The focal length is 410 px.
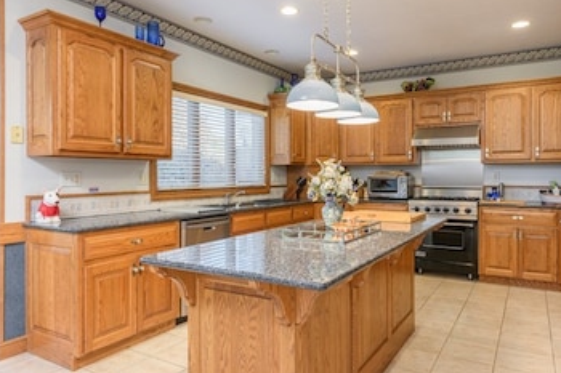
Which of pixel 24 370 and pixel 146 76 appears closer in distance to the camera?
pixel 24 370

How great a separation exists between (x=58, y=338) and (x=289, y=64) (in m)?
4.13

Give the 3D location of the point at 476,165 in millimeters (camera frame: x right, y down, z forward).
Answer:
(2526, -272, 5165)

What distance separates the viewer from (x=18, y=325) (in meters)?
3.06

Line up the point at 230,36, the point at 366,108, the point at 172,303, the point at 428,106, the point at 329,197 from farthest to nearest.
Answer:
the point at 428,106, the point at 230,36, the point at 172,303, the point at 366,108, the point at 329,197

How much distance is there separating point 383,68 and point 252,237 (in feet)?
13.4

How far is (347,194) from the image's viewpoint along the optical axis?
238 centimetres

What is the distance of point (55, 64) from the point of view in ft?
9.48

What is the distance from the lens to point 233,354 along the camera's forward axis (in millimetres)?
1881

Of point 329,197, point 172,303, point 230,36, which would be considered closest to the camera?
point 329,197

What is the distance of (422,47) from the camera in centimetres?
473

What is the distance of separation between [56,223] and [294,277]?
2206 mm

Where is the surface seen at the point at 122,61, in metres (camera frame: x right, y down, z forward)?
(-1.23, -0.99, 3.29)

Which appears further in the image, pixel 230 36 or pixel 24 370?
pixel 230 36

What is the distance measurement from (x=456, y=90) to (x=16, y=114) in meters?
4.62

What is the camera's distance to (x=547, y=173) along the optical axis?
4843 mm

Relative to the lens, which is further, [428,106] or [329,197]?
[428,106]

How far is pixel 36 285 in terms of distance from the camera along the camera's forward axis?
3030mm

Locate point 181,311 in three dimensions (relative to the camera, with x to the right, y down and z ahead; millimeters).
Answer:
(-830, 1063, 3608)

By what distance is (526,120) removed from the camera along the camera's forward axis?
467 cm

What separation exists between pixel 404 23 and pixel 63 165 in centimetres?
332

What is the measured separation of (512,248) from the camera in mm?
4529

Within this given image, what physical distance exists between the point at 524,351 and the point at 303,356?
6.84ft
